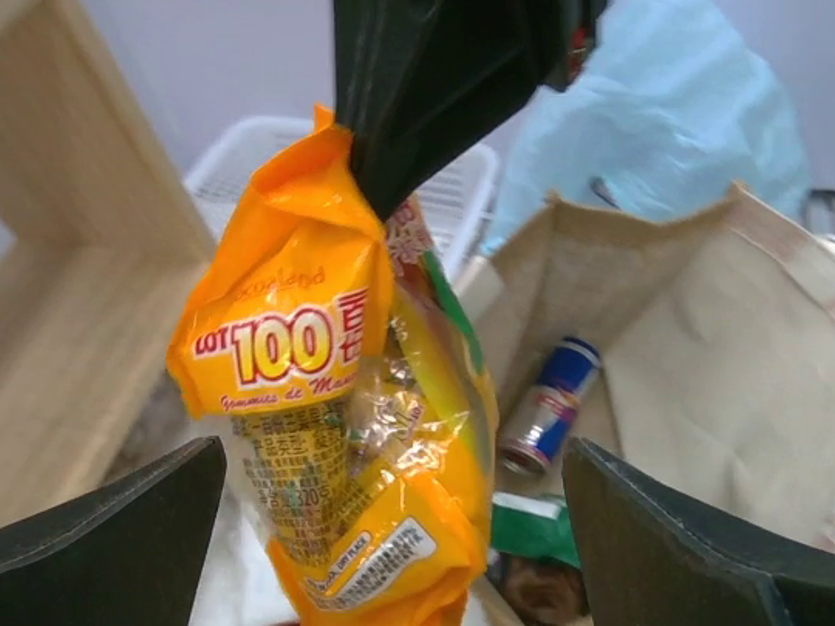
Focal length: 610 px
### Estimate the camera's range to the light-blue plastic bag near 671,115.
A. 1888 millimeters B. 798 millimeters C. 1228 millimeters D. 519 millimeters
D

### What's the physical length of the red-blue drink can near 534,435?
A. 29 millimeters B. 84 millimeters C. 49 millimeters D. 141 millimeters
D

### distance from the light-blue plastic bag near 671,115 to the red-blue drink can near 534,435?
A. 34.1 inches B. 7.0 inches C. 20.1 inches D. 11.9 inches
D

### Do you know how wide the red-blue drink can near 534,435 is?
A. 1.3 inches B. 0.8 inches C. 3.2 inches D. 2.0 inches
D

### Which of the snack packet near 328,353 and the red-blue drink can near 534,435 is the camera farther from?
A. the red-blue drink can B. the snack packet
A

